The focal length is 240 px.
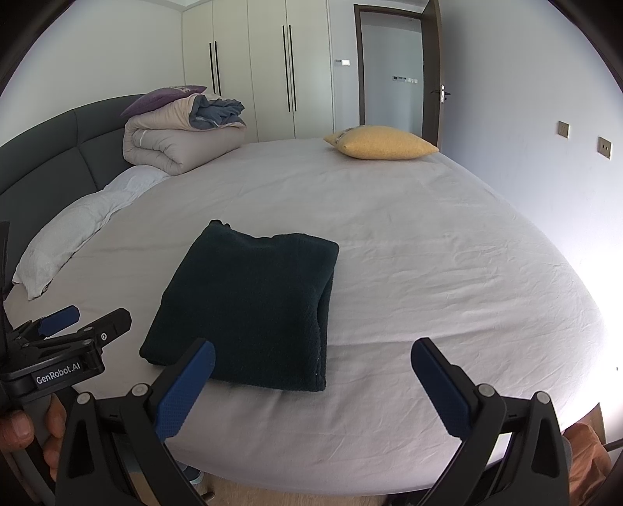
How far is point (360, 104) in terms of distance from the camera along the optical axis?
7.663 feet

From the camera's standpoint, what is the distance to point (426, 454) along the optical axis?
0.16 m

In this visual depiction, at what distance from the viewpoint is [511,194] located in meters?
1.26

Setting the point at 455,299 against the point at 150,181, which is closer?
the point at 455,299

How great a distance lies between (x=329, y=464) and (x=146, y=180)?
1282mm

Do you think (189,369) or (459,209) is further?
(459,209)

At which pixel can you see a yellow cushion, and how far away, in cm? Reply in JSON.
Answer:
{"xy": [383, 143], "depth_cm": 82.5}

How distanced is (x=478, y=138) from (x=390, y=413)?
227.6 centimetres

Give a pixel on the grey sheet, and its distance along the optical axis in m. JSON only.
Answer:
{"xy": [428, 264], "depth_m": 0.374}

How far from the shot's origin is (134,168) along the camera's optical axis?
3.165ft

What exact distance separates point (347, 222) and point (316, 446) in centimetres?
42.4

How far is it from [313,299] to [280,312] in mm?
41

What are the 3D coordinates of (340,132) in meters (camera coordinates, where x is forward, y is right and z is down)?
(0.993, 0.130, -0.624)

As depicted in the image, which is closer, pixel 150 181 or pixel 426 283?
pixel 426 283

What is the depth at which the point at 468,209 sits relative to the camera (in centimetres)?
53.1

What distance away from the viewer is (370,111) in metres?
3.09

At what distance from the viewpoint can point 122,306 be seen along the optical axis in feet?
1.10

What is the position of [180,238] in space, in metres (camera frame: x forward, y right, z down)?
(0.501, -0.308, -0.065)

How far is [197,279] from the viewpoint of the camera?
0.30 m
